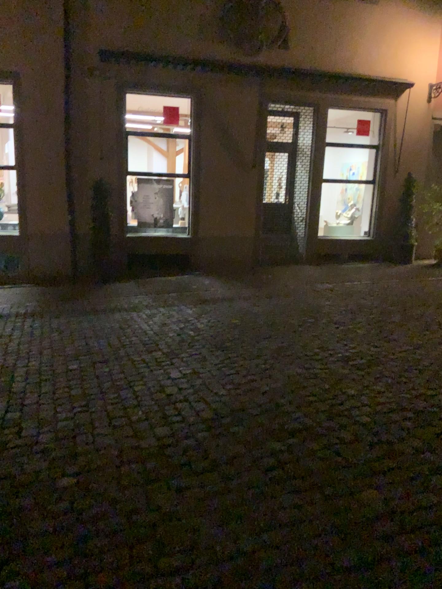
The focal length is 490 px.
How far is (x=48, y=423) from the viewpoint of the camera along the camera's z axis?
357 centimetres

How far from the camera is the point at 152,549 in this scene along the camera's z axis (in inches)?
87.4

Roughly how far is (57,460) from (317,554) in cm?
170

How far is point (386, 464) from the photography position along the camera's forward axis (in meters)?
2.89

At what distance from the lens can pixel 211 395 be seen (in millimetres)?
4055

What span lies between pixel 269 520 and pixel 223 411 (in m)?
1.35

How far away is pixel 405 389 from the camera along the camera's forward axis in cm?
409

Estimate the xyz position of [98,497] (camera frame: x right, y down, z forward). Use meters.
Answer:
(-0.66, 1.13, 2.64)

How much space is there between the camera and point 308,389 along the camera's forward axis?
4.17m

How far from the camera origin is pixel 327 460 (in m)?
2.96

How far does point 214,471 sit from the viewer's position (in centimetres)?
286

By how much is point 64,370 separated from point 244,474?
8.27ft

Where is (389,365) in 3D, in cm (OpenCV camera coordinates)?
(162, 75, 469)

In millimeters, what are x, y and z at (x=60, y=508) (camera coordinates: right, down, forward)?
(-836, 1151, 2547)

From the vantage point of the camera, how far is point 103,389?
4246mm
